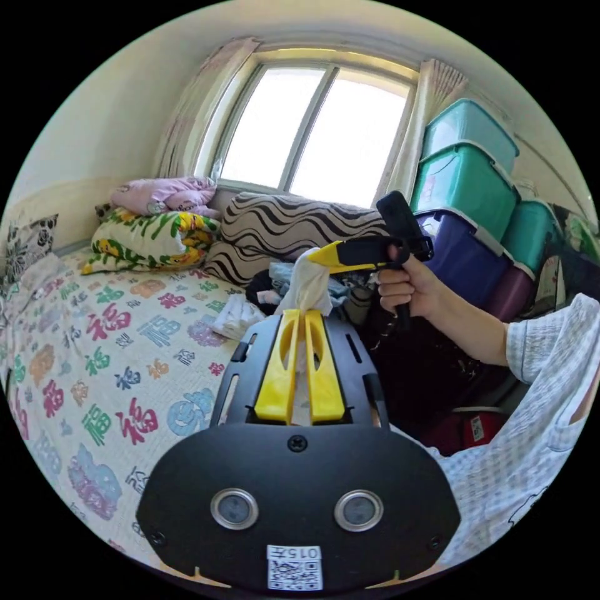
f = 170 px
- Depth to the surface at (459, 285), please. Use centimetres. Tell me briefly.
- Measured from the camera, the surface at (459, 285) is 54.9 cm away.
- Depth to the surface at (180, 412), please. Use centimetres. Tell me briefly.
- Measured from the camera, the surface at (180, 412) is 37.3 cm away.
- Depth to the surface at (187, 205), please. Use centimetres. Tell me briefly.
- Measured from the camera, the surface at (187, 205) is 92.3 cm away.
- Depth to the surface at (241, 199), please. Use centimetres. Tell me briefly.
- Measured from the camera, the surface at (241, 199) is 106.1 cm away.
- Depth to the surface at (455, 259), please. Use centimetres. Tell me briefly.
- Measured from the camera, the surface at (455, 259) is 52.2 cm away.
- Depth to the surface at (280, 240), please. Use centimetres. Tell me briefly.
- Measured from the camera, the surface at (280, 240) is 102.5 cm away.
